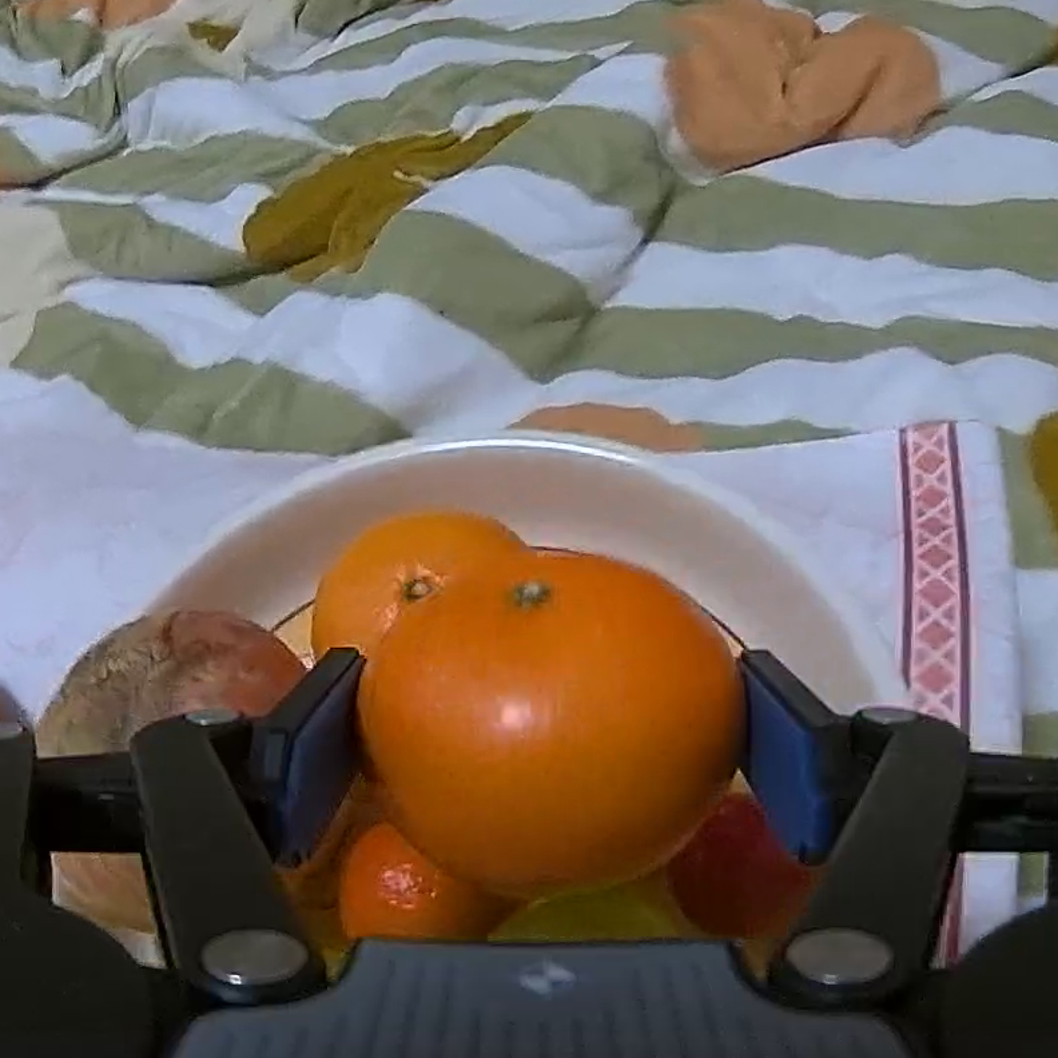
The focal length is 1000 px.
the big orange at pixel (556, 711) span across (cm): 5
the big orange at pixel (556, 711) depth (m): 0.11
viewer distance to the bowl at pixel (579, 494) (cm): 26
